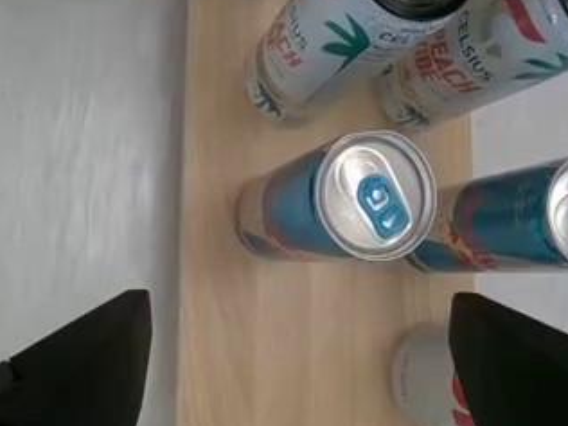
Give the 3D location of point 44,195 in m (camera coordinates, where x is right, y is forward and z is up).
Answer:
(-0.151, 0.357, 0.011)

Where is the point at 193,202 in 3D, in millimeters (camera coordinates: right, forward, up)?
(-54, 343, 6)

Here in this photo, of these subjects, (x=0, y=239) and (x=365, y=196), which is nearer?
(x=365, y=196)

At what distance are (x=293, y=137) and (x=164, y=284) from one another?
0.412ft

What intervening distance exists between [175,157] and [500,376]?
12.48 inches

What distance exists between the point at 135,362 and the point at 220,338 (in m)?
0.252

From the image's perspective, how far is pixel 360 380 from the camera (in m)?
0.365

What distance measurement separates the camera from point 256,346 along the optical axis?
1.135ft

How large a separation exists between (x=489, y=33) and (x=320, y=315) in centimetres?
18.4

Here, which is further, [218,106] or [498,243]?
[218,106]

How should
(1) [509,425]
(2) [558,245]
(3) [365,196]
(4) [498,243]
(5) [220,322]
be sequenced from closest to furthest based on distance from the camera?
(1) [509,425] < (3) [365,196] < (2) [558,245] < (4) [498,243] < (5) [220,322]

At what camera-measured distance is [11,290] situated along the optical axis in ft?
1.133

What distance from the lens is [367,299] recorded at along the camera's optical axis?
0.372 metres

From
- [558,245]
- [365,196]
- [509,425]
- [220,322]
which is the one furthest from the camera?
[220,322]

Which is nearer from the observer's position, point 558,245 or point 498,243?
point 558,245

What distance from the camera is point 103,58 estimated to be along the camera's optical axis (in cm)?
37.7

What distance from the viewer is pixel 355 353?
0.365m

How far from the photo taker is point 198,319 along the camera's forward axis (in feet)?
1.106

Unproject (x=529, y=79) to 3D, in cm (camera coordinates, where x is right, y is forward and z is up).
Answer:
(11.8, 28.7, 6.4)

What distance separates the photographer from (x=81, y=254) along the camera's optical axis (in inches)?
14.18

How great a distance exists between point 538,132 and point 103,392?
1.553ft

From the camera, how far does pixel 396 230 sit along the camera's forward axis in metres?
0.234

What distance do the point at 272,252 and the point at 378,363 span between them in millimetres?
114
